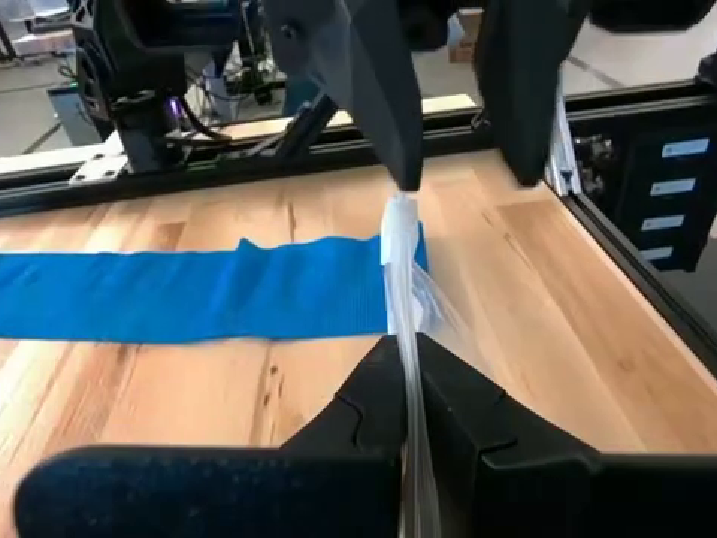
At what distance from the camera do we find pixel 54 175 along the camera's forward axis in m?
0.51

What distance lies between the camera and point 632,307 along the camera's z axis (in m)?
0.28

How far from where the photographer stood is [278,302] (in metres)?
0.32

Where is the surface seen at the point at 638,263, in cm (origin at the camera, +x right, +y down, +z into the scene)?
(18.3, -0.3, 31.7)

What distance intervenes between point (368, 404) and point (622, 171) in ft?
1.69

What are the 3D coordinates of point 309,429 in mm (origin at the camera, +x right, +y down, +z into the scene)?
(-6, 21, 64)

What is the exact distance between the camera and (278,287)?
336 mm

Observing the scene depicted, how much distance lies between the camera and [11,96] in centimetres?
405.9

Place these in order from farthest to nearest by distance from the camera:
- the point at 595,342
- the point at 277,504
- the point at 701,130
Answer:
the point at 701,130 → the point at 595,342 → the point at 277,504

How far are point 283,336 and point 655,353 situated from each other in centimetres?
20.8

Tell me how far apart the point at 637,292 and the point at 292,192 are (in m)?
0.30

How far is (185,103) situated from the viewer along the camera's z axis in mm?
475

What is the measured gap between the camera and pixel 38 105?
3.77 meters

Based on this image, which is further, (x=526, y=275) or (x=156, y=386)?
(x=526, y=275)

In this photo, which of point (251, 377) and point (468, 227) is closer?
point (251, 377)

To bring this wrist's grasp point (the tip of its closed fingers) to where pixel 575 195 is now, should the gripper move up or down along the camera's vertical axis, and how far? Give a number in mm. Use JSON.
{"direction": "up", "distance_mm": 80}

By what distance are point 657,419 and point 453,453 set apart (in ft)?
0.67

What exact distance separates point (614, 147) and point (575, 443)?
50.2 cm

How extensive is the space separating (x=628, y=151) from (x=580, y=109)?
0.211 feet

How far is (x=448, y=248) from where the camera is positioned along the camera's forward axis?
0.35 metres

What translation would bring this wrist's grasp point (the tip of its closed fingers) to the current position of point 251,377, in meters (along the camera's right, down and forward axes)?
(-0.070, 0.042, 0.164)

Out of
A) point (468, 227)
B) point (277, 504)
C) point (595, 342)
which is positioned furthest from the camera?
point (468, 227)

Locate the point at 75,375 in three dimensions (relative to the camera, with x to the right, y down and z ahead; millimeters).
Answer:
(-173, 65, 291)

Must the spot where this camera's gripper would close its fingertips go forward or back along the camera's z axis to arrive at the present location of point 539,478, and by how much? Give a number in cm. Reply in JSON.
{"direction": "back", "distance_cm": 6.5}

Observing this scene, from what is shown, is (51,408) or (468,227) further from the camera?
(468,227)

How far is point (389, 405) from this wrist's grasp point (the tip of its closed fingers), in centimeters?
3.9

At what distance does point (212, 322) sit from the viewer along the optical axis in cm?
31.5
